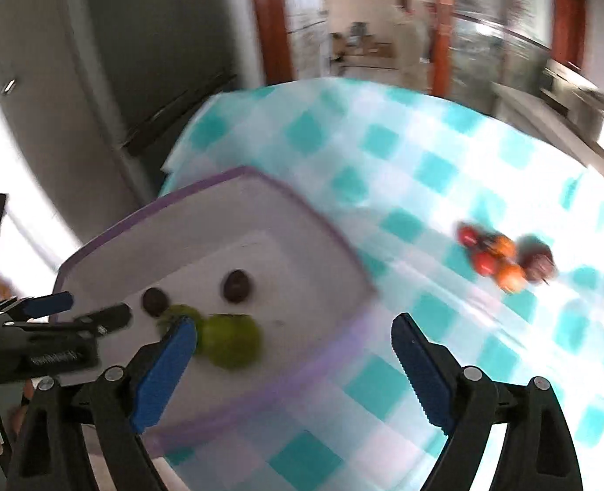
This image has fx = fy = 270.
depth at the surface at (452, 290) ... 329 millimetres
depth at the surface at (258, 66) ... 977 millimetres
depth at the white box at (293, 236) ... 341 millimetres
depth at the surface at (315, 262) ... 317 millimetres
depth at the surface at (157, 157) ... 578 millimetres
depth at the surface at (204, 382) ... 271 millimetres
